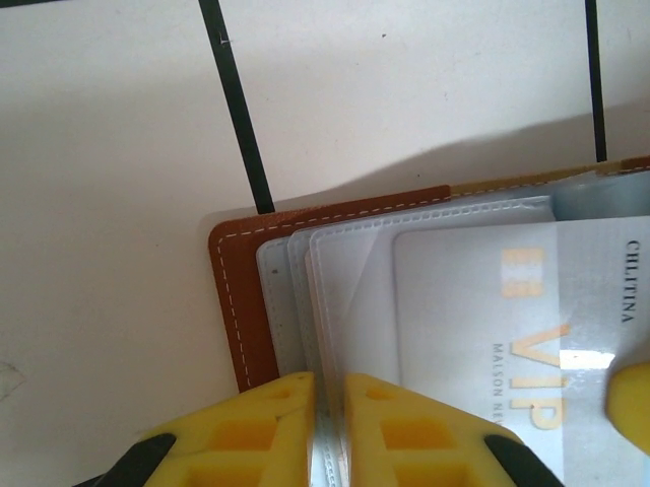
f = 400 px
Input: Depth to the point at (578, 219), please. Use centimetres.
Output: 8.4 cm
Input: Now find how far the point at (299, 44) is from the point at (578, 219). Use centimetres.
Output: 7.1 cm
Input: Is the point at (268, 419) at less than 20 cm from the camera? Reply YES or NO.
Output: YES
